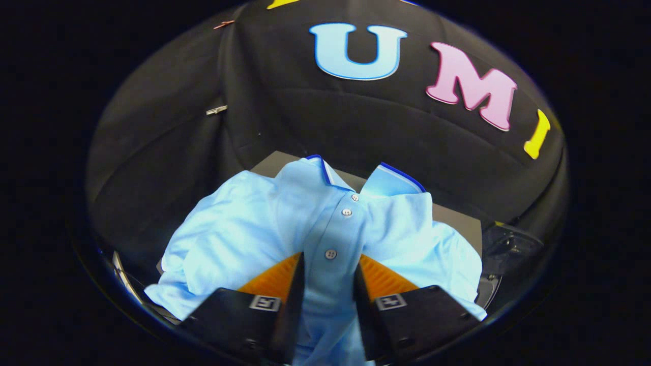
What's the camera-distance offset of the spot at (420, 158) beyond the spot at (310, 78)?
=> 102 mm
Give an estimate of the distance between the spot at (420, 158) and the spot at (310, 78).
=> 569 mm
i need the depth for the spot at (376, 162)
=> 683 mm
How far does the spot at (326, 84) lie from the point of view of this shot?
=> 492 mm
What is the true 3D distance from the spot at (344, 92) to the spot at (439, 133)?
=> 397 mm
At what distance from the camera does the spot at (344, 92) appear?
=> 499 mm
